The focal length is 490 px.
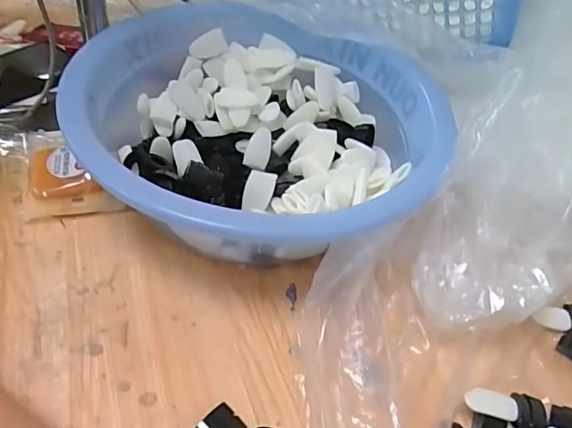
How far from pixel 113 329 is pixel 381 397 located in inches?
8.44

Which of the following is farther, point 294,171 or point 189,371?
point 294,171

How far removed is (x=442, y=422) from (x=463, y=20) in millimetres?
408

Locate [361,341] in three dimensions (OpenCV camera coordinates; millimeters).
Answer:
(59, 101, 388)

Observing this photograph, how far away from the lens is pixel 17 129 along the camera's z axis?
0.51 m

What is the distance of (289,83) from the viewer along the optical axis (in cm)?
57.3

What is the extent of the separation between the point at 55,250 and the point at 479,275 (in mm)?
362

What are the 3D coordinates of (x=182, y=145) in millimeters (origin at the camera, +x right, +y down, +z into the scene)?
(-104, -69, 494)

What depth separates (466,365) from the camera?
1.311 ft

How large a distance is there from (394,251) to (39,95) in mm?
397

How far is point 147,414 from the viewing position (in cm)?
34.5

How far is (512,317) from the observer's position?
0.38 metres

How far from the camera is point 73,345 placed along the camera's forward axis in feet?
1.22

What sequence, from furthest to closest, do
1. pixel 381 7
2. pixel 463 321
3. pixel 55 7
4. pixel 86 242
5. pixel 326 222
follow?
pixel 55 7 → pixel 381 7 → pixel 86 242 → pixel 463 321 → pixel 326 222

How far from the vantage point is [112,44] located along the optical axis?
0.48 metres

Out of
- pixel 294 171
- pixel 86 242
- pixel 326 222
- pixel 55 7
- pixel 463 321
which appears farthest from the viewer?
pixel 55 7

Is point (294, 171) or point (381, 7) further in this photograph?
point (381, 7)

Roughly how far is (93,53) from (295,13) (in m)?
0.22

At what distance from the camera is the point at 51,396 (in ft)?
1.13

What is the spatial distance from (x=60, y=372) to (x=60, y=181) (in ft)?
0.57

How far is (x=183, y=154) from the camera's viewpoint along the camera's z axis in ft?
1.62

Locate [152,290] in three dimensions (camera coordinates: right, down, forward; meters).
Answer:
(-0.114, 0.066, 0.417)
